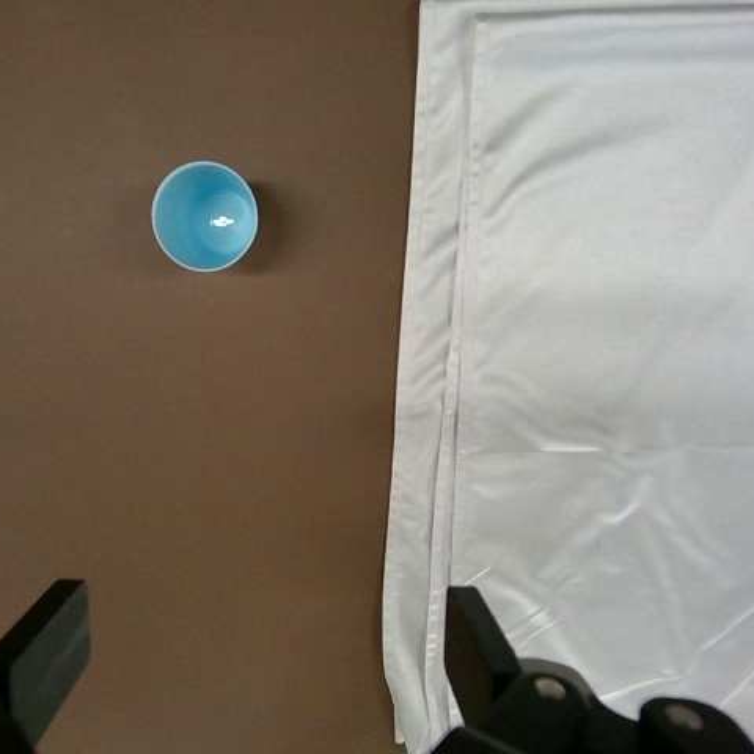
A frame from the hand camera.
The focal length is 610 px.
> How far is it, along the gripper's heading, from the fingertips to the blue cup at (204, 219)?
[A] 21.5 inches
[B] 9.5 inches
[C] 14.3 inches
C
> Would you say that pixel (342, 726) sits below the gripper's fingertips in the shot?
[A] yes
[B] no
A
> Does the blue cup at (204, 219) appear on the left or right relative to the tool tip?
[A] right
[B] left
B
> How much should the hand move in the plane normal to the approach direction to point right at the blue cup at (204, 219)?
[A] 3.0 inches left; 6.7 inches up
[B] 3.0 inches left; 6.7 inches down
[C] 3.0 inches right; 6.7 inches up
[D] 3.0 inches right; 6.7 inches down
A
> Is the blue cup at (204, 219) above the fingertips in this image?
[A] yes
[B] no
A
